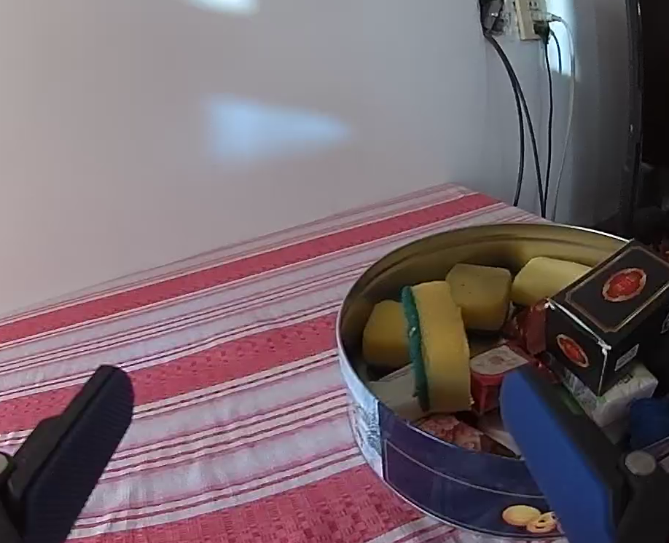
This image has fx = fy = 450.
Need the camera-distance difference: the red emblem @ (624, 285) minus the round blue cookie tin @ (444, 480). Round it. 4 cm
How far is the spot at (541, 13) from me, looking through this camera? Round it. 62 cm
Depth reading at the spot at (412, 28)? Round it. 56 cm
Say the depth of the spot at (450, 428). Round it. 24 cm
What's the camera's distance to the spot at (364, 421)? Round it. 23 cm
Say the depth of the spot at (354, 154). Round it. 60 cm
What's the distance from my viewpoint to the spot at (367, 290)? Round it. 33 cm
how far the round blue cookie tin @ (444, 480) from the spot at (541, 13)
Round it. 76 cm
